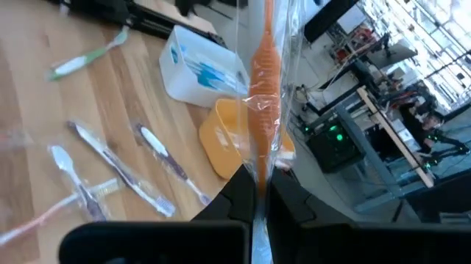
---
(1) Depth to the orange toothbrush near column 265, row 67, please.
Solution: 9.2 cm, roughly.
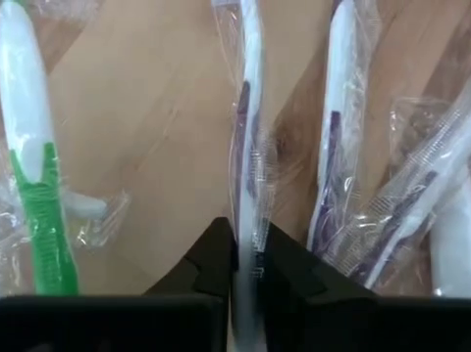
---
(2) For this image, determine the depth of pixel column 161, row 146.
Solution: Looks like 11.0 cm.
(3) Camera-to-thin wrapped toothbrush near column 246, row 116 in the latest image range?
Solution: Roughly 10.6 cm.
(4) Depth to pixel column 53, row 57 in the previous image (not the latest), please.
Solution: That's 35.0 cm.
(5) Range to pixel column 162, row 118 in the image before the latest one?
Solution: Close to 43.2 cm.
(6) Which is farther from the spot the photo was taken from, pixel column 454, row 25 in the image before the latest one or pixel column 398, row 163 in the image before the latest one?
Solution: Pixel column 454, row 25 in the image before the latest one, by depth.
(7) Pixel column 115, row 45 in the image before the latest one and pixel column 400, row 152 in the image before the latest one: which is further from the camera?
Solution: The more distant is pixel column 400, row 152 in the image before the latest one.
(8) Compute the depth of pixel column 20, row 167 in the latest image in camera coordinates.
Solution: About 8.6 cm.
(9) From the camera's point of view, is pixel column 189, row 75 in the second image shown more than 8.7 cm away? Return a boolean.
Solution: True
